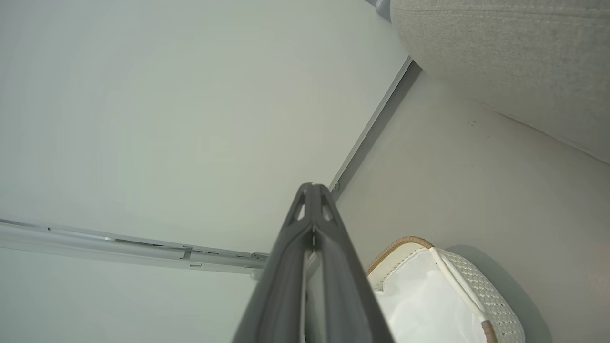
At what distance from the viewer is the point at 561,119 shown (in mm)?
207

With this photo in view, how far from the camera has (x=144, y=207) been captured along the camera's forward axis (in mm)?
761

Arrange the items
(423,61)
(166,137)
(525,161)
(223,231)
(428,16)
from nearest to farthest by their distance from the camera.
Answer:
1. (428,16)
2. (423,61)
3. (525,161)
4. (166,137)
5. (223,231)

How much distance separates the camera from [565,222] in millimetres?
337

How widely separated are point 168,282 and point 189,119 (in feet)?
1.655

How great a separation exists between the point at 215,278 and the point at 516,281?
80.1 cm

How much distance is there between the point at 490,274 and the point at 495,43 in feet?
1.311

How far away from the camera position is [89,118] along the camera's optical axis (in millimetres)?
577

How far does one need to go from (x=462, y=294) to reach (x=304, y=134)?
549 mm

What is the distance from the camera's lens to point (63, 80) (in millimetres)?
518

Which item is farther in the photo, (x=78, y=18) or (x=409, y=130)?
(x=409, y=130)

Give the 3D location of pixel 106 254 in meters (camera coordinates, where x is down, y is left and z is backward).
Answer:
(0.259, 0.604, -0.696)

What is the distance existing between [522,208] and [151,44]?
82.4 centimetres

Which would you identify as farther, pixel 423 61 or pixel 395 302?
pixel 395 302

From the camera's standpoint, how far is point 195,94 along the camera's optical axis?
0.608m

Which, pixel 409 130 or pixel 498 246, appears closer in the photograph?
pixel 498 246

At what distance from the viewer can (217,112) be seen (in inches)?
25.39

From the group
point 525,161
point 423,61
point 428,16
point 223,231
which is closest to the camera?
point 428,16

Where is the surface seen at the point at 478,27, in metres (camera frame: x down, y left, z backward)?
(-0.131, -0.159, -0.207)

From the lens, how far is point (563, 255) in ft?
1.080

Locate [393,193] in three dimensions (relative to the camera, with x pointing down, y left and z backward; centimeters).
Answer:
(6.8, -25.9, -67.6)

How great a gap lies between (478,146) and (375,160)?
0.323 meters

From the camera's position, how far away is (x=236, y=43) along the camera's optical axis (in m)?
0.564
